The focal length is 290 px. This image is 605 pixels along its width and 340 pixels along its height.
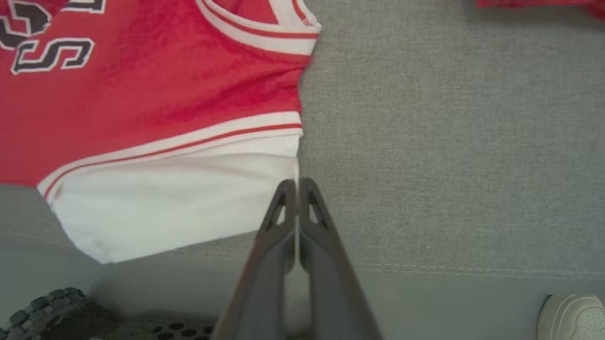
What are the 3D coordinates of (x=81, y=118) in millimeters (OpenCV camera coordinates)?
(-153, -36, 186)

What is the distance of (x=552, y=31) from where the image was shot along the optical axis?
0.647 feet

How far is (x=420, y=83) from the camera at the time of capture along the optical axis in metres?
0.199

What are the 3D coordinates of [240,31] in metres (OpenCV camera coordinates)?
(-0.040, -0.089, 0.179)

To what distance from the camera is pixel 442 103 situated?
20.0cm

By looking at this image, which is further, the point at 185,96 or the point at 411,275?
the point at 411,275

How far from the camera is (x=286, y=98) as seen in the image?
0.625 feet

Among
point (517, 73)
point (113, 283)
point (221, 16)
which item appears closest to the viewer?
point (221, 16)

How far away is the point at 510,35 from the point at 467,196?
115 mm

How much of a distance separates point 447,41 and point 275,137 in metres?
0.135

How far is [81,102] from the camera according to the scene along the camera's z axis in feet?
0.601

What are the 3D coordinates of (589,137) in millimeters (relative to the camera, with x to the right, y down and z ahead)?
(197, -22, 199)

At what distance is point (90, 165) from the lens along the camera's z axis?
7.42 inches

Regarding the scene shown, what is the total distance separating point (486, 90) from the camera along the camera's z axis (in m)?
0.199

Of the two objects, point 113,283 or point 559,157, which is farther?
point 113,283

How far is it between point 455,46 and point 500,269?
15.7 centimetres

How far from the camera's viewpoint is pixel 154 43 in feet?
0.604

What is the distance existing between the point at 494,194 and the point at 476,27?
0.115m

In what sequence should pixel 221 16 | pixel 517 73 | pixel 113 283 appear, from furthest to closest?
pixel 113 283
pixel 517 73
pixel 221 16

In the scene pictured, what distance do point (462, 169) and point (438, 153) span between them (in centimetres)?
2.0

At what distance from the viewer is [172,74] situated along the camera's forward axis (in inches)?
7.31

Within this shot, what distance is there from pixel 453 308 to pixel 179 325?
0.197m
